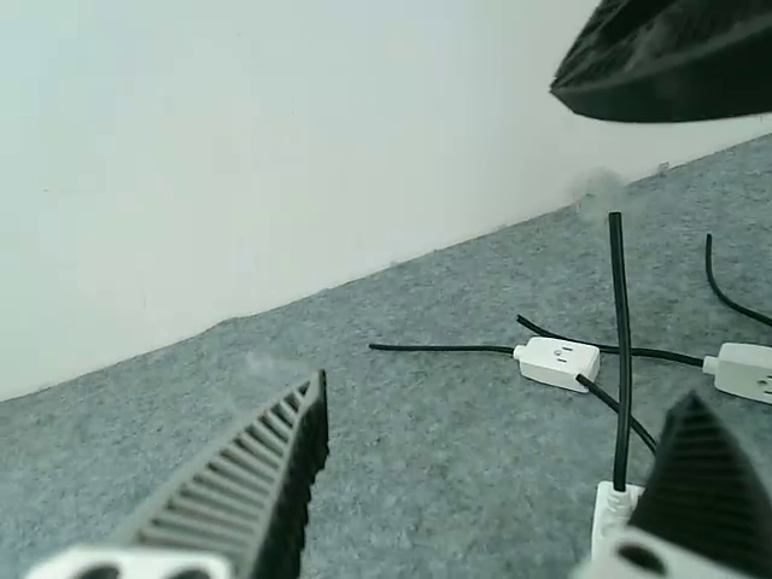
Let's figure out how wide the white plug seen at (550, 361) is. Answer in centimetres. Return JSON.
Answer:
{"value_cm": 3.2}
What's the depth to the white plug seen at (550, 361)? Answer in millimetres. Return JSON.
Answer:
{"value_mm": 378}
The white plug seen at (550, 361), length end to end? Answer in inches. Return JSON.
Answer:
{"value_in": 2.3}
